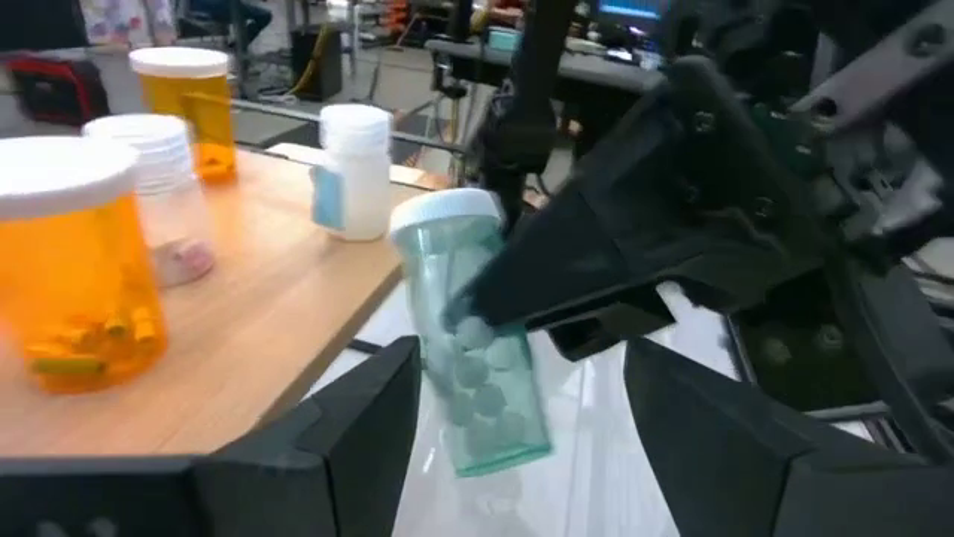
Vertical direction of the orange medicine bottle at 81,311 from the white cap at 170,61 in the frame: down
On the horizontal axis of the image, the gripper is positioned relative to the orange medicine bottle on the right.
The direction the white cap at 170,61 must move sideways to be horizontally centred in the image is right.
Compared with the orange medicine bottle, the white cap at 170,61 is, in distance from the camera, farther.
